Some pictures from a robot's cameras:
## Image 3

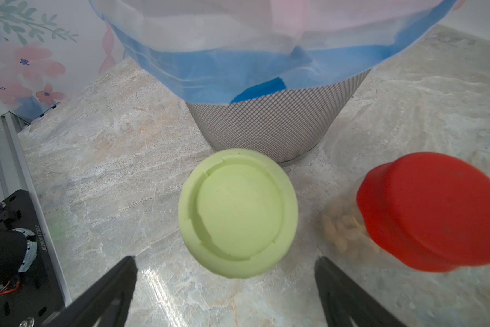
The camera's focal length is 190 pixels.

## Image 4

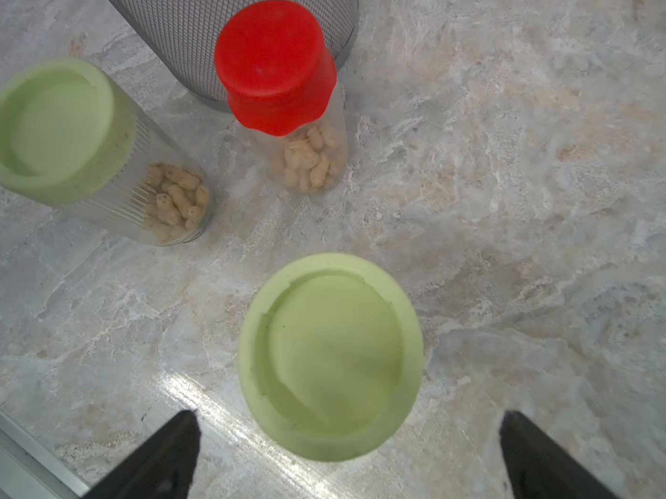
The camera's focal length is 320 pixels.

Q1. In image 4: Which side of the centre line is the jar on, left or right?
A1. Left

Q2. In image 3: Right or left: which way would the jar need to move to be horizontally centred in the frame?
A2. Left

